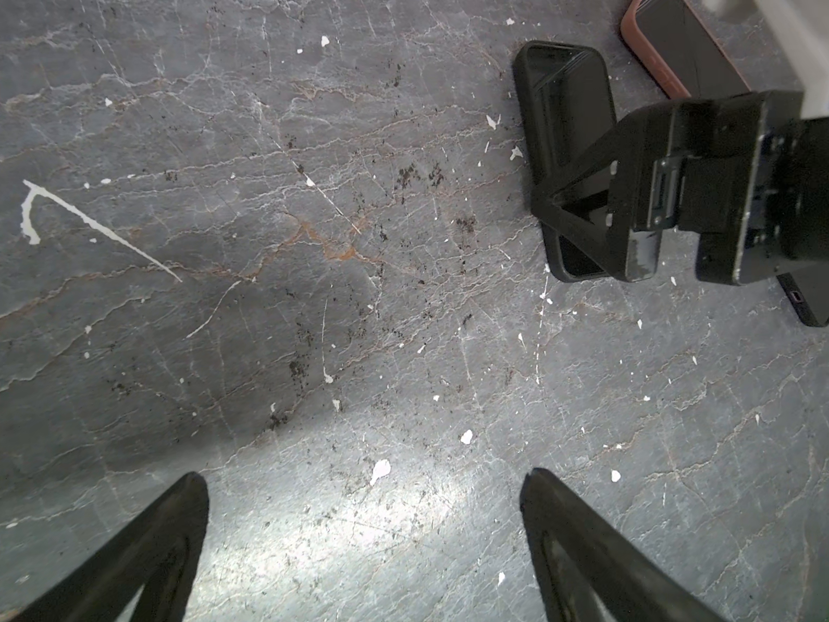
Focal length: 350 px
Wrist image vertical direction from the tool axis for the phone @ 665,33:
Up
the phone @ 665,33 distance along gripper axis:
0.28 m
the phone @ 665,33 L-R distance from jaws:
Right 0.24 m
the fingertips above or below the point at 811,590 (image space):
Above
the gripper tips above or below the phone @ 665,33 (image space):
Below
